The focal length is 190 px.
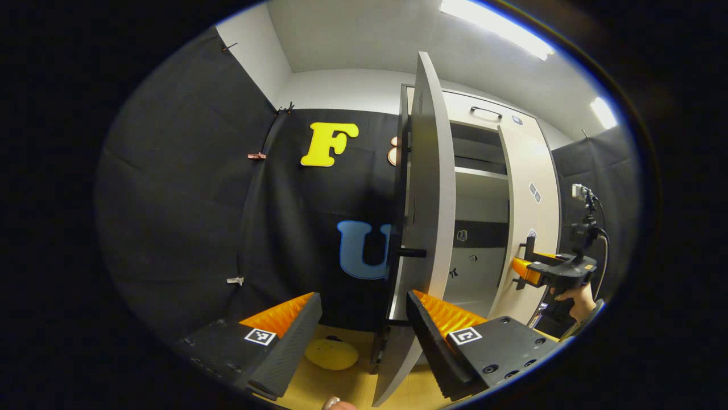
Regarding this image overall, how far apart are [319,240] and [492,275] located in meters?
0.816

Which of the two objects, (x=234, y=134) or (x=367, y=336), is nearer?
(x=234, y=134)

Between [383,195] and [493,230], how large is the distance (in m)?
0.566

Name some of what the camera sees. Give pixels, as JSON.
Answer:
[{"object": "yellow round coaster", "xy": [331, 353]}]

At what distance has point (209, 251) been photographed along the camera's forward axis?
1.636 feet

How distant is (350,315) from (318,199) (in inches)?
28.41

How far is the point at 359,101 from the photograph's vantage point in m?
1.065

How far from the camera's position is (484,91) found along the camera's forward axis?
1240mm

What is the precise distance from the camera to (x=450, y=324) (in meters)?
0.080

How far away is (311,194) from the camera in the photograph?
87.8 cm

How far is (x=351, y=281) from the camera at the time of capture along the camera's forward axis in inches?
33.22

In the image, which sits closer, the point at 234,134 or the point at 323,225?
the point at 234,134

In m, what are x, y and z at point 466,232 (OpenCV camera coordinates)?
(0.399, 0.106, 0.615)

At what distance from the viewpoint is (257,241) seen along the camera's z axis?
77.1 centimetres

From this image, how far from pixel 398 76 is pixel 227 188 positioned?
5.207 feet

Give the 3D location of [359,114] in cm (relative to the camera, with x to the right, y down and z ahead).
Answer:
(-2.4, -67.4, 101.6)

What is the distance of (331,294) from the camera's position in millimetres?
822

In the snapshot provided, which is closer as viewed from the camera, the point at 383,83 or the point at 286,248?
the point at 286,248
